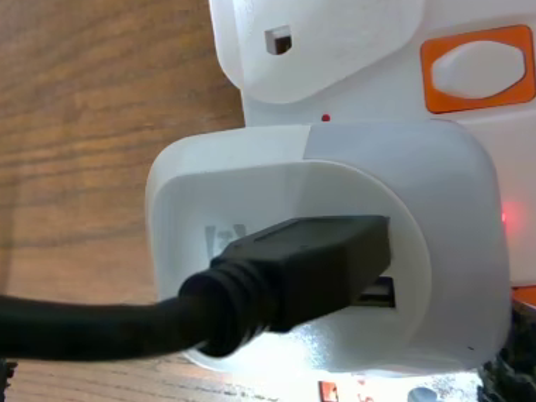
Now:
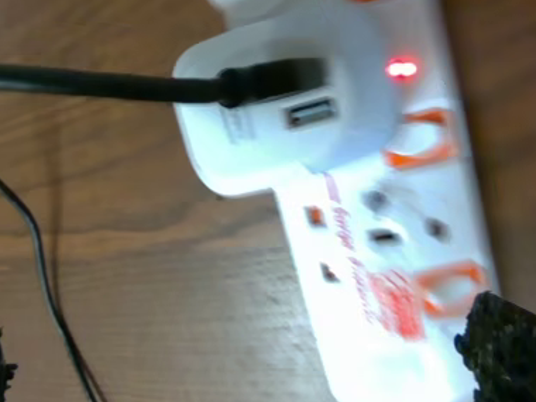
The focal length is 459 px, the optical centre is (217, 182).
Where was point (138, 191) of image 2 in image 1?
[102, 280]
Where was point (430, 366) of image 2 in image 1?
out of view
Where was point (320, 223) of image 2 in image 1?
out of view
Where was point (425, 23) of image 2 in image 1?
out of view
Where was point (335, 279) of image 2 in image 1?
out of view
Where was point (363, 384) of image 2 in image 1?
out of view
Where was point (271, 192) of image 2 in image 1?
hidden
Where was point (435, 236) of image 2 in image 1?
out of view
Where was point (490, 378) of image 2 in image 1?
on the gripper
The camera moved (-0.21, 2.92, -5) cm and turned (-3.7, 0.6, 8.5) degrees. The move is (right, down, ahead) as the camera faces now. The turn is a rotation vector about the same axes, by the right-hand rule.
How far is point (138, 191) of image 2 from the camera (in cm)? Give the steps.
In image 1: (102, 280)
Lens distortion: small
Corrected for the turn = (102, 280) rotated by (3.7, -0.6, -8.5) degrees = (112, 266)
Disparity in y = 266 − 191 = 75 px
Pixels from centre = 266 − 182 = 84 px
Depth = (focal length × move down − pixels from centre × move ahead) ÷ disparity = (459 × 2.92 − 84 × (-5)) ÷ 75 = (1340.28 − (-420)) ÷ 75 = 1760.28 ÷ 75 = 23.5 cm
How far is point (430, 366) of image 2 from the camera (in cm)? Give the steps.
In image 1: out of view, so can't triangulate
Depth by eye ≈ 16.5 cm
